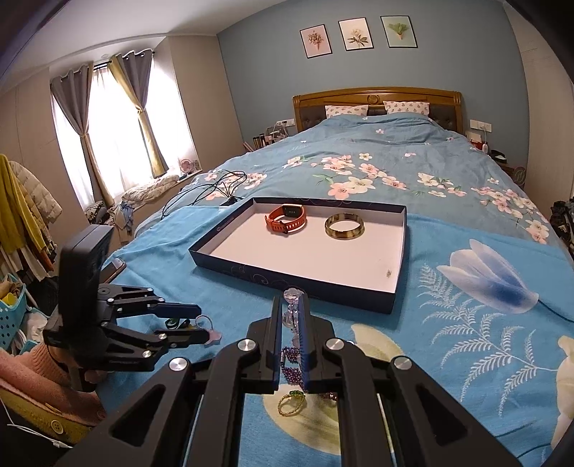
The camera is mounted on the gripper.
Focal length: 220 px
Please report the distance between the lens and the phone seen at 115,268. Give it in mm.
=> Approximately 378 mm.
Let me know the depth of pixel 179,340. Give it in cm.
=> Depth: 17.5 cm.
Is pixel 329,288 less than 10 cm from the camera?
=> No.
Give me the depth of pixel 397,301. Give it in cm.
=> About 21.0 cm from the camera.
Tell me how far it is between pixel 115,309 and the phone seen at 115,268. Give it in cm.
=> I'd say 29.0 cm.
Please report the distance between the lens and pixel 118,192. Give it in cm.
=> That's 188.0 cm.
